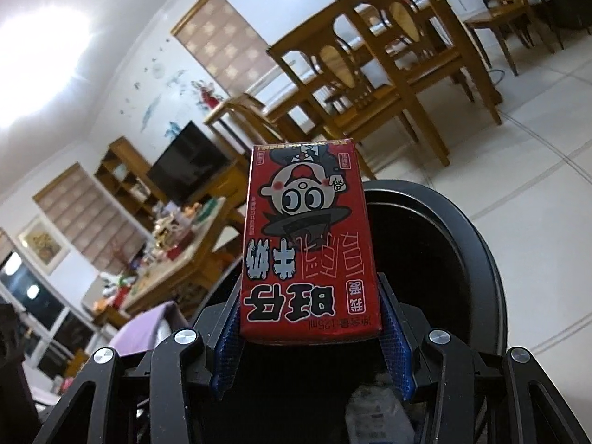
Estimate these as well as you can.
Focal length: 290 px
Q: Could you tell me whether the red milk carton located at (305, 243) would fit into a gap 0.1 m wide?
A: yes
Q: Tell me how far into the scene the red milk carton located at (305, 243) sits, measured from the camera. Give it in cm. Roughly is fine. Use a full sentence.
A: Measured from the camera, the red milk carton located at (305, 243) is 11 cm away.
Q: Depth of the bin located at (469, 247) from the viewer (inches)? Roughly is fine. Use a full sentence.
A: From the viewpoint of this photo, the bin located at (469, 247) is 5 in away.
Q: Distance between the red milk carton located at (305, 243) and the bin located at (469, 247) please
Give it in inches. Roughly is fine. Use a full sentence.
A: The segment joining the red milk carton located at (305, 243) and the bin located at (469, 247) has a length of 3 in.
